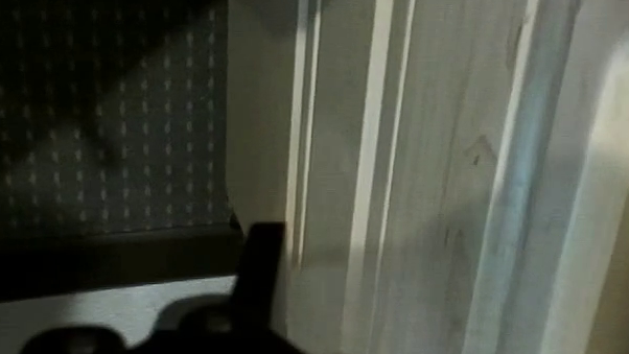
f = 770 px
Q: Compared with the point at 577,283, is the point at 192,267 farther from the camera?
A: yes
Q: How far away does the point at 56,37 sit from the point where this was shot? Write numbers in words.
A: eighty-five centimetres
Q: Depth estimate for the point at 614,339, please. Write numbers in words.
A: twenty-five centimetres
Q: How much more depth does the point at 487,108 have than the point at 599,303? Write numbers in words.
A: six centimetres
